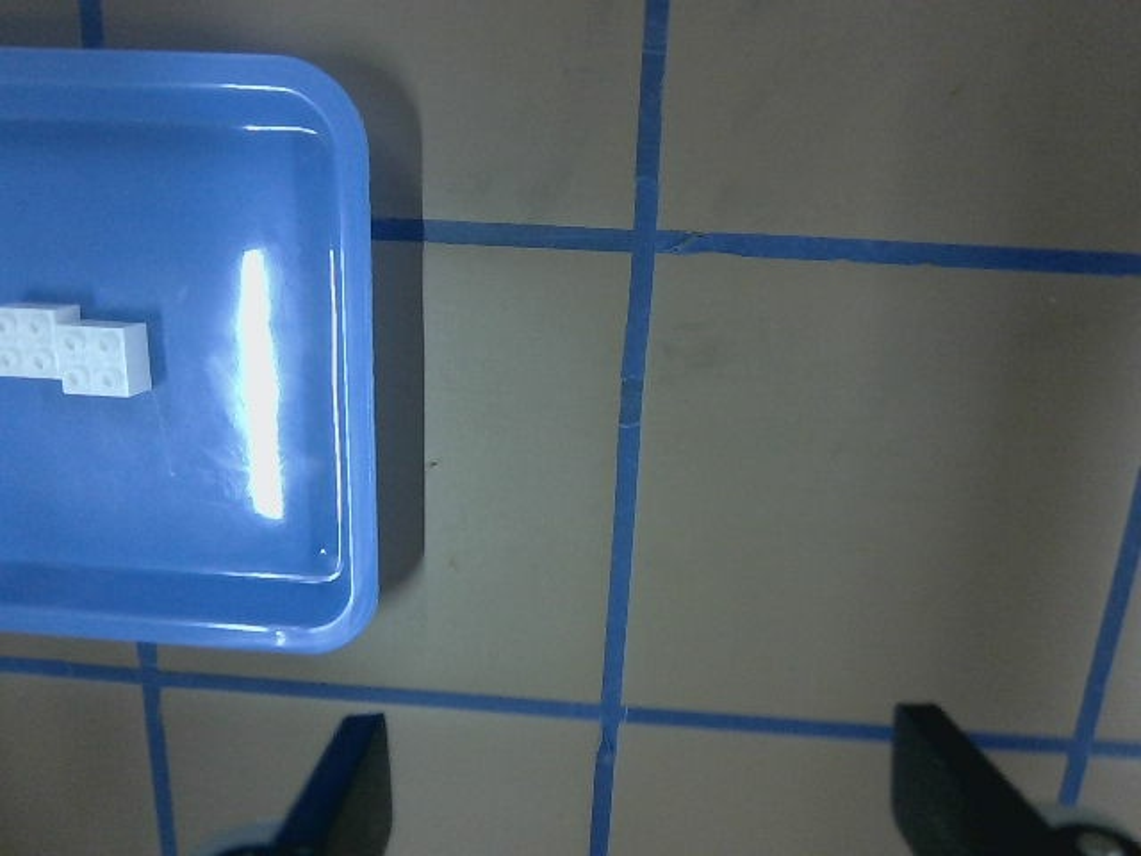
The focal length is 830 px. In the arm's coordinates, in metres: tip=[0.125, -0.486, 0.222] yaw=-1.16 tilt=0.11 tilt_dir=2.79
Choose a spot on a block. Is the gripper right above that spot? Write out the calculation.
Block: at (104, 355)
Going straight down, the gripper lands at: (637, 455)
Error right in the image ≈ -0.241 m
Error up in the image ≈ 0.054 m
Image right, in the arm's axes = (cos(yaw), sin(yaw)) = (cos(-1.16), sin(-1.16)) = (0.399, -0.917)
Image up, in the arm's axes = (-sin(yaw), cos(yaw)) = (0.917, 0.399)
Move = error right × image right + error up × image up = -0.241 × (0.399, -0.917) + 0.054 × (0.917, 0.399) = (-0.047, 0.243) m
Goal = tip + move = (0.125, -0.486) + (-0.047, 0.243) = (0.078, -0.243) m
Distance to move = √((-0.047)² + 0.243²) = 0.248 m
Lined up (within 0.02 m)? 0.248 ≥ 0.02, so no
